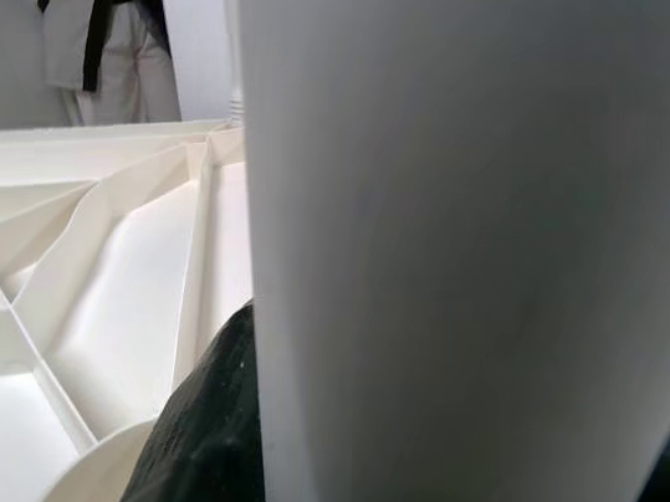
- distance from camera to the spot at (x=540, y=106): 4.6 centimeters
- range to the spot at (x=148, y=446): 6.5 centimeters
- viewer distance to the spot at (x=546, y=332): 5.4 centimeters
- less depth (the spot at (x=116, y=239) vs the spot at (x=86, y=390)): the spot at (x=86, y=390)
